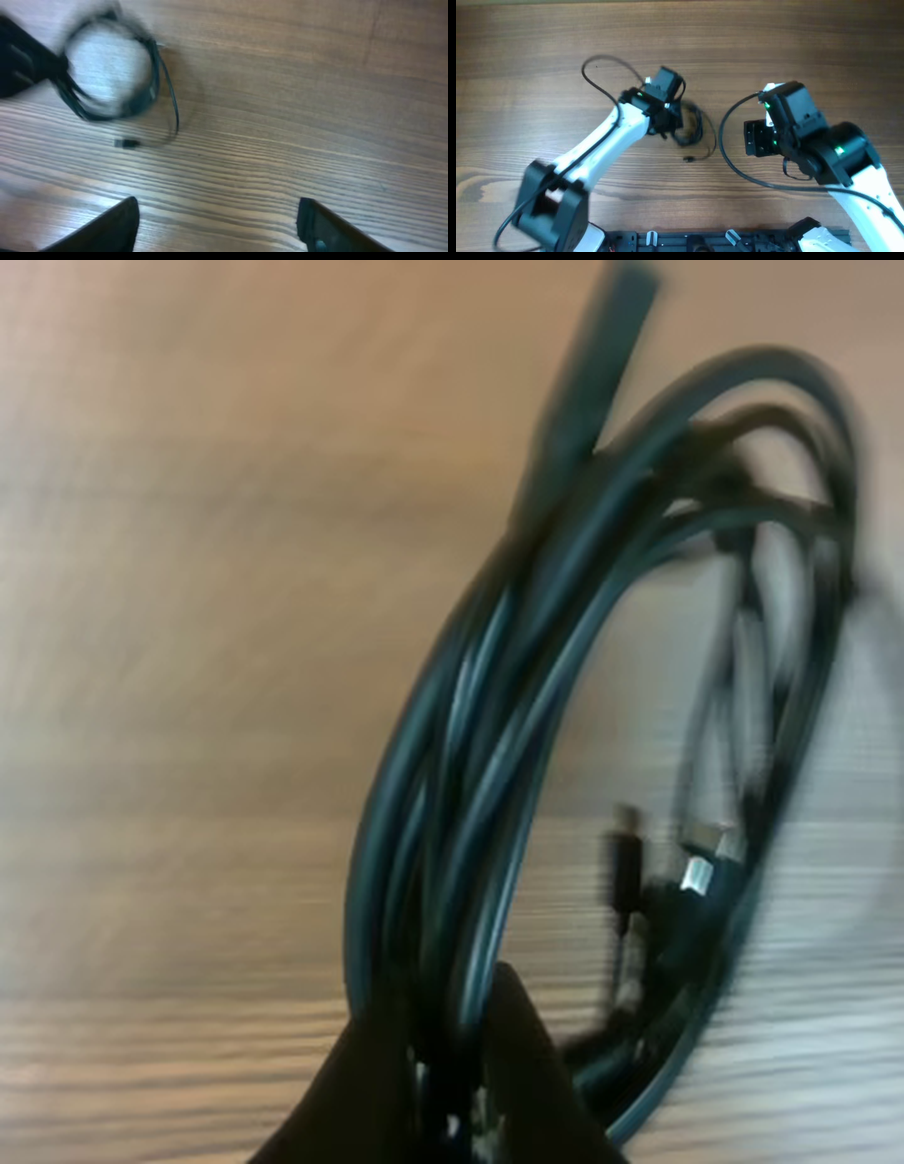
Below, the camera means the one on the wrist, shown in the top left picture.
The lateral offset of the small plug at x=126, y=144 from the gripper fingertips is 6 in to the left.
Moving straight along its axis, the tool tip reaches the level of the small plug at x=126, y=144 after 9 in.
